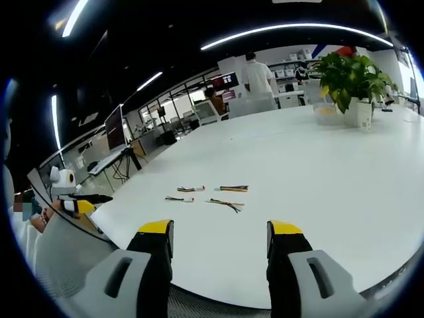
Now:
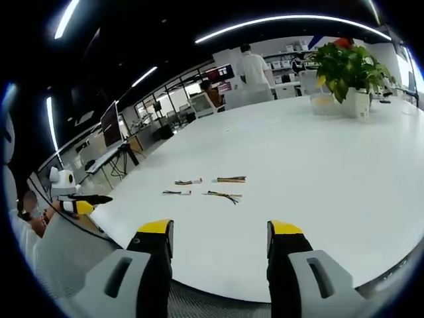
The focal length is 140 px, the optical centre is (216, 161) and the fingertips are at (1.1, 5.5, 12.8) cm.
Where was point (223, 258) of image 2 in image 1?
[224, 264]
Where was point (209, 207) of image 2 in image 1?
[211, 214]
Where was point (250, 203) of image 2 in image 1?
[251, 210]
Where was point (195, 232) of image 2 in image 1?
[197, 238]
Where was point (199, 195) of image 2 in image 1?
[201, 203]
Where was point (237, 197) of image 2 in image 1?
[239, 205]
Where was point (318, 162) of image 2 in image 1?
[320, 172]
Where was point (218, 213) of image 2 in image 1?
[220, 221]
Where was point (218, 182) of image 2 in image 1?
[220, 190]
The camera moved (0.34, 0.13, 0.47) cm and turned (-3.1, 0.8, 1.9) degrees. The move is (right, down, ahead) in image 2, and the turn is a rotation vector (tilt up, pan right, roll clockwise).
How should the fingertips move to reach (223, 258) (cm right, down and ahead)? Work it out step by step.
In image 1: (224, 264)
Lens distortion: too large to triangulate
Depth by eye ≈ 16.4 cm
Right of the camera ≈ 1.0 cm
Down from the camera ≈ 13.7 cm
From the fingertips = (right, down, depth) - fingertips = (1.0, 13.7, 16.4) - (1.1, 5.5, 12.8) = (-0.1, 8.2, 3.6) cm
Would the fingertips close on that exact spot? no
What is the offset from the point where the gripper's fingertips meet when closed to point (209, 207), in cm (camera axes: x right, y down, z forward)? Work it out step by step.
In image 1: (211, 214)
Lens distortion: small
With the camera's turn undone = (211, 214) rotated by (3.1, -0.8, -1.9) degrees = (211, 206)
Parallax in x = 211 - 209 = 2 px, too small to triangulate
Depth by eye ≈ 26.7 cm
Right of the camera ≈ -1.4 cm
Down from the camera ≈ 9.0 cm
From the fingertips = (right, down, depth) - fingertips = (-1.4, 9.0, 26.7) - (1.1, 5.5, 12.8) = (-2.5, 3.5, 13.9) cm
Would the fingertips close on that exact spot? no
